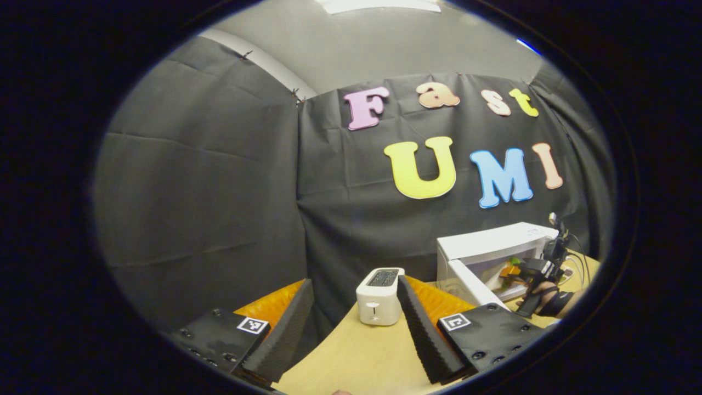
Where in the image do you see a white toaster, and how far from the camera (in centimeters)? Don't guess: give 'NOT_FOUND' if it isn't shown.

<378, 299>, 42.7cm

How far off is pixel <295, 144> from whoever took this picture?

The distance between the camera and pixel <295, 144> comes out to 99.7cm.

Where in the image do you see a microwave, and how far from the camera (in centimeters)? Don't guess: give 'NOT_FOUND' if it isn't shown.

<494, 243>, 39.9cm

